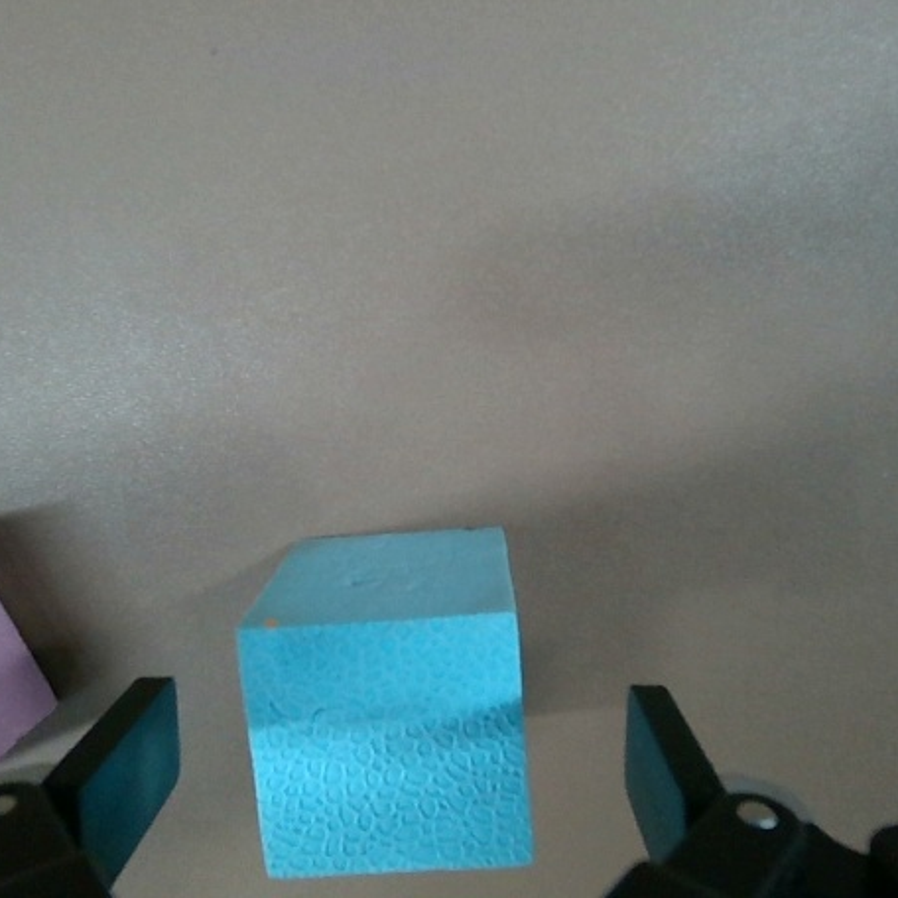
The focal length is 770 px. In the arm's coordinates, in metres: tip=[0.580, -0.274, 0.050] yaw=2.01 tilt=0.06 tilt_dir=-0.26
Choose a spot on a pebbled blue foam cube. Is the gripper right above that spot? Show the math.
Pebbled blue foam cube: at (377, 641)
Where the gripper would land: (403, 722)
Gap right in the image ≈ -0.005 m
Gap up in the image ≈ 0.020 m
Image right, in the arm's axes = (cos(yaw), sin(yaw)) = (cos(2.01), sin(2.01)) = (-0.425, 0.905)
Image up, in the arm's axes = (-sin(yaw), cos(yaw)) = (-0.905, -0.425)
Move = gap right × image right + gap up × image up = -0.005 × (-0.425, 0.905) + 0.020 × (-0.905, -0.425) = (-0.016, -0.013) m
New position = tip + move = (0.580, -0.274) + (-0.016, -0.013) = (0.564, -0.287) m
Distance to move = √((-0.016)² + (-0.013)²) = 0.021 m
Lined up (within 0.02 m)? 0.021 ≥ 0.02, so no
